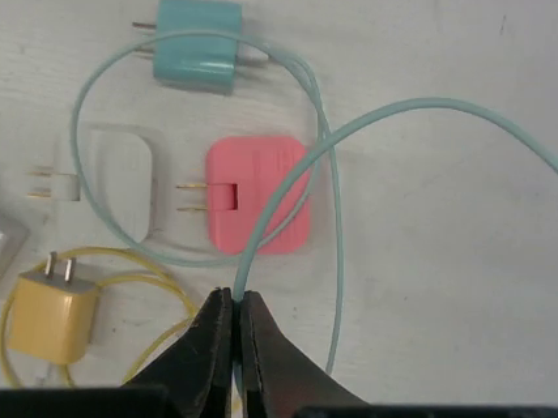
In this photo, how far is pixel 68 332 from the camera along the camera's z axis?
266 mm

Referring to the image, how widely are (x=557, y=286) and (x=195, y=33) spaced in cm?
25.3

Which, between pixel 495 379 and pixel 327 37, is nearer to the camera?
pixel 327 37

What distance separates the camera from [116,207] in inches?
10.91

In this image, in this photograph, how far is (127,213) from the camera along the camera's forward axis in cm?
27.8

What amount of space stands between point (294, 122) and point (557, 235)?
0.168 m

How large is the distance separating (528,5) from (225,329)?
27.7 centimetres

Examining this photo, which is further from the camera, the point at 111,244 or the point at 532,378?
the point at 532,378

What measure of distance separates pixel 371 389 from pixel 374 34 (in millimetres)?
207

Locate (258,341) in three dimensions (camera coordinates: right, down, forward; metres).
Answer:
(-0.004, 0.026, 0.100)

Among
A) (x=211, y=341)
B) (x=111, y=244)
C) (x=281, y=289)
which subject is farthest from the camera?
(x=281, y=289)

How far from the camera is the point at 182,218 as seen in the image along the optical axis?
0.294 metres

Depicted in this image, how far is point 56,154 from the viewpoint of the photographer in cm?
28.1

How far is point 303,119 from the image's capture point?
0.968ft

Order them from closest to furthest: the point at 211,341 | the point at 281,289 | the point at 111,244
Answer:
the point at 211,341 < the point at 111,244 < the point at 281,289

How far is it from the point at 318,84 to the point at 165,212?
11.2cm

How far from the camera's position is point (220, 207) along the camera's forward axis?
11.14 inches

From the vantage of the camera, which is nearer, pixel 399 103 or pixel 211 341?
pixel 211 341

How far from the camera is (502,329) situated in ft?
1.028

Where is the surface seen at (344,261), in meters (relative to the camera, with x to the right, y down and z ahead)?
(0.038, 0.031, 0.303)

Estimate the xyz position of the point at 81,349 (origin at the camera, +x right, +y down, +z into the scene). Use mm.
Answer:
(-110, 78, 275)

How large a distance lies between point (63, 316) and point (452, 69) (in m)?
0.254

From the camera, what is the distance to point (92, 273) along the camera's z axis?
29.3cm
